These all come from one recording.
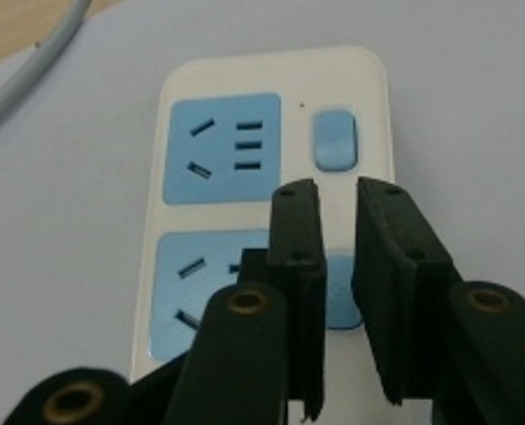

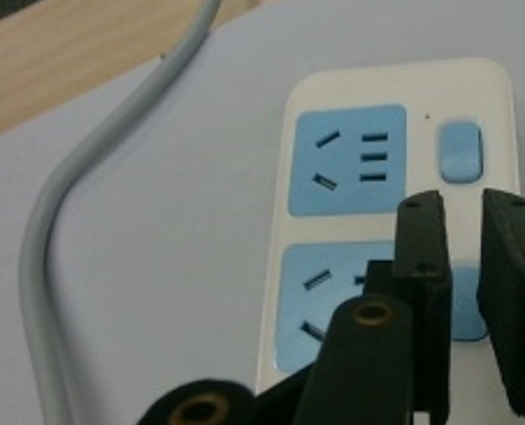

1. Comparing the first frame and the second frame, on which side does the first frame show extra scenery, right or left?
Right.
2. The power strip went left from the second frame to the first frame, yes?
Yes.
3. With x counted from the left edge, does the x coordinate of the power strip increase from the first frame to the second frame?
Yes.
